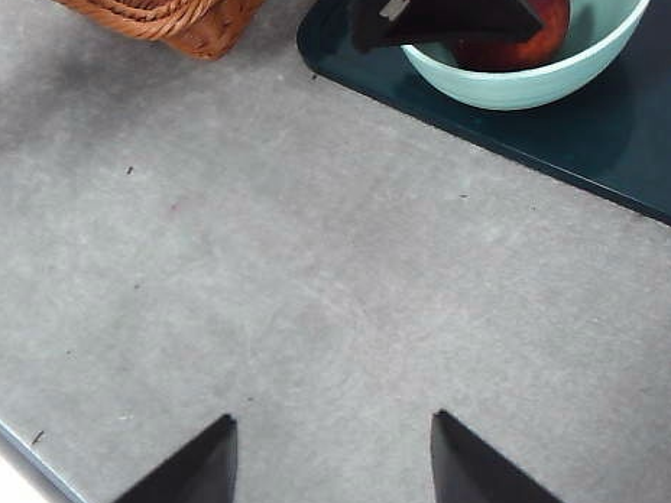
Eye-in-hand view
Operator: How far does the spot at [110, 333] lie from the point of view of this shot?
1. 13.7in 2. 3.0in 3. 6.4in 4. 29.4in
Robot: 1.
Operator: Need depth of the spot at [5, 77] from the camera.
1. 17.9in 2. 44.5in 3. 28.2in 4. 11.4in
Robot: 1.
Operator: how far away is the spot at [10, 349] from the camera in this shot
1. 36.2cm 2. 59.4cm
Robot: 1.
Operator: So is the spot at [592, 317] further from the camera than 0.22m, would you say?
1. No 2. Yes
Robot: 2.
